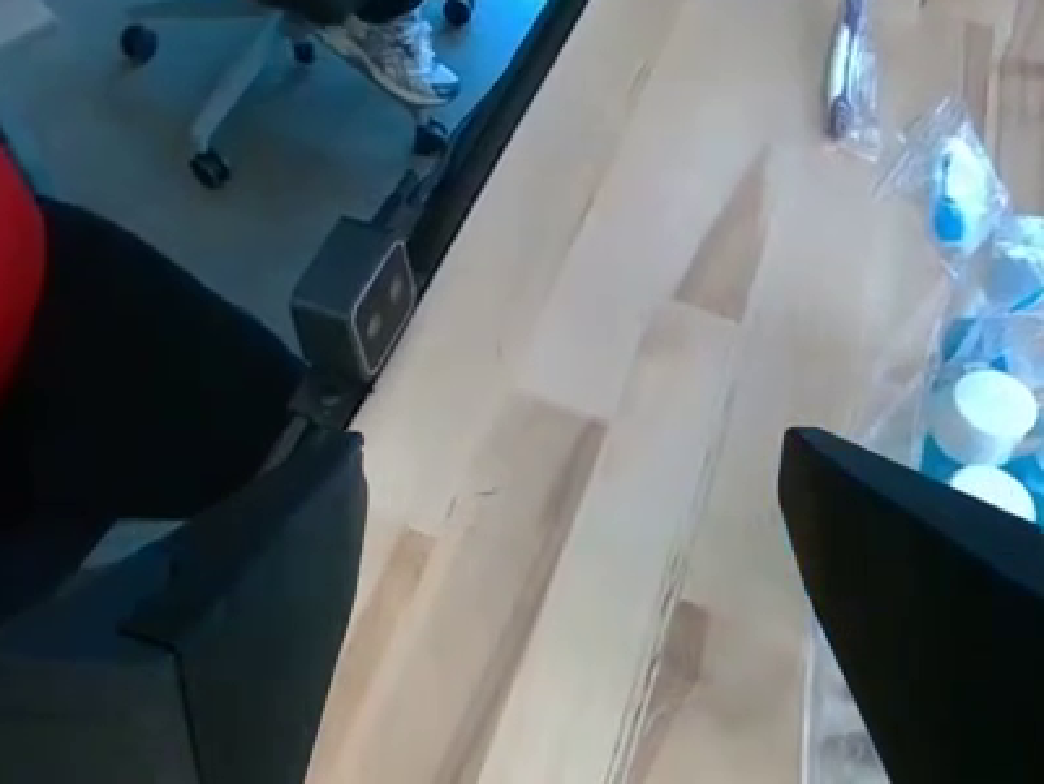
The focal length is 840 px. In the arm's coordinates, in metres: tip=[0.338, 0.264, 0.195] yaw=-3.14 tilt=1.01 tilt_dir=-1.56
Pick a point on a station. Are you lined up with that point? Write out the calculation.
Station: at (662, 368)
Where the gripper would land if it went straight down: (545, 751)
Error right in the image ≈ 0.052 m
Error up in the image ≈ 0.146 m
Image right, in the arm's axes = (cos(yaw), sin(yaw)) = (cos(-3.14), sin(-3.14)) = (-1.000, -0.002)
Image up, in the arm's axes = (-sin(yaw), cos(yaw)) = (0.002, -1.000)
Move = error right · image right + error up · image up = 0.052 · (-1.000, -0.002) + 0.146 · (0.002, -1.000) = (-0.052, -0.146) m
Target = tip + move = (0.338, 0.264) + (-0.052, -0.146) = (0.286, 0.118) m
Distance to move = √((-0.052)² + (-0.146)²) = 0.155 m
Lined up (within 0.02 m)? 0.155 ≥ 0.02, so no
